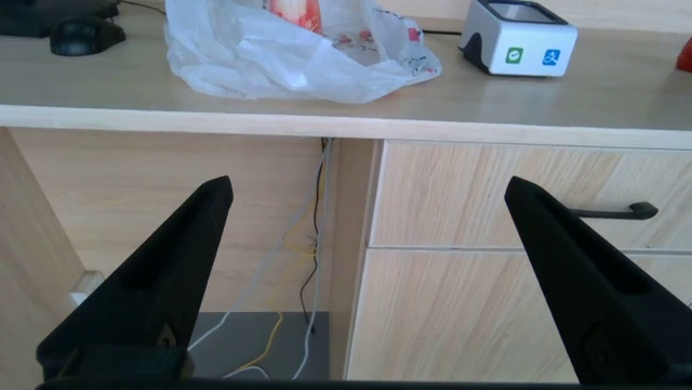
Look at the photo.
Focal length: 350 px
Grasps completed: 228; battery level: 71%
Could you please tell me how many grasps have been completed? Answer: 228 grasps have been completed.
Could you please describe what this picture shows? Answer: A robot's black gripper faces a light wood desk with a few items on top, drawers on the right and loose cables hanging underneath.
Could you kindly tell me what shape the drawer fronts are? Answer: The drawer fronts are rectangular.
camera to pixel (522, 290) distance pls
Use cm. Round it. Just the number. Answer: 51
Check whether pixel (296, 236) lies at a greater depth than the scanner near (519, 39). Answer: yes
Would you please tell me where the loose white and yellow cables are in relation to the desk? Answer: Under the desk
